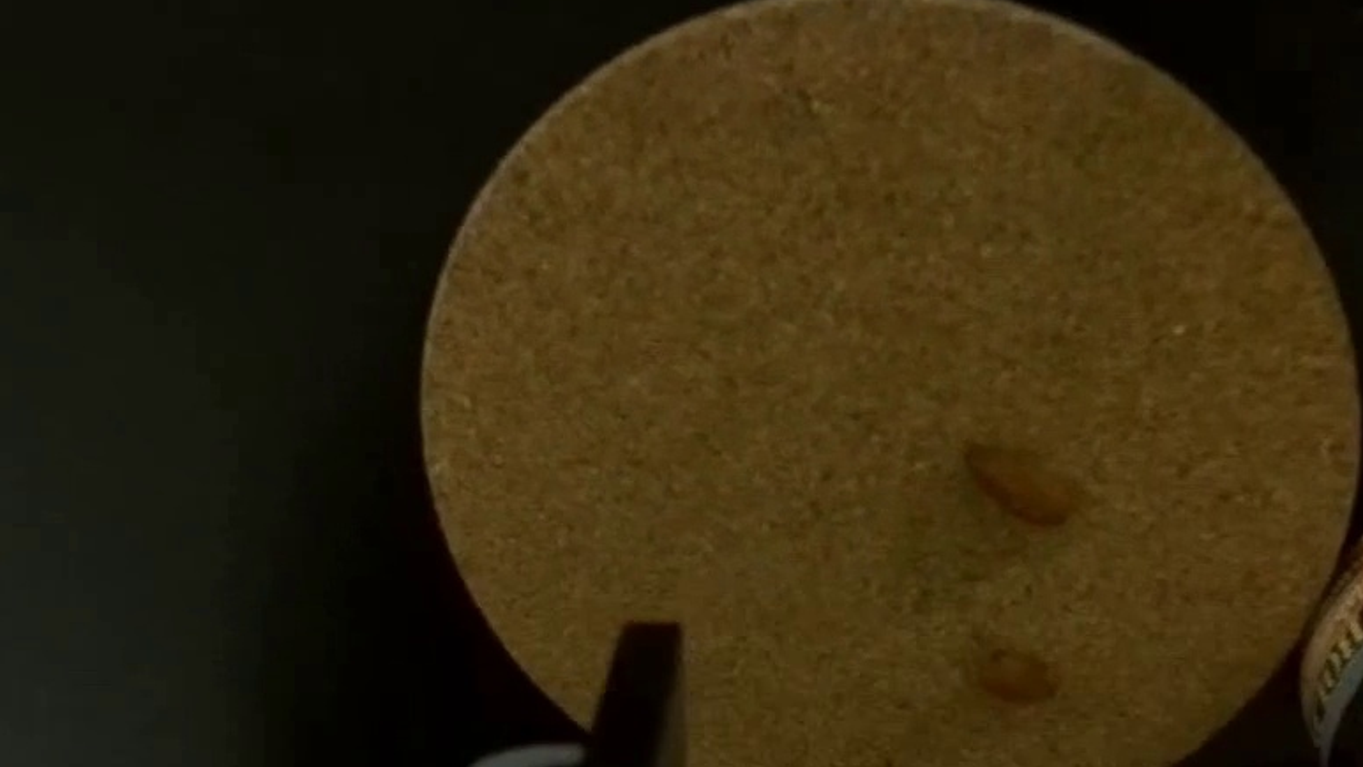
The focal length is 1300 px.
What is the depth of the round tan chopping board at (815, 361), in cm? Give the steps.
True span ≈ 17.5 cm
Edges: (503, 161), (1279, 659)
Apparent span = √((1279 − 503)² + (659 − 161)²) = 922 px
Distance = focal length × true span / apparent span = 1300 × 17.5 / 922 = 24.7 cm
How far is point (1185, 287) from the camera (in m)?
0.22
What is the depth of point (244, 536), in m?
0.29
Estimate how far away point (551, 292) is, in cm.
24.1
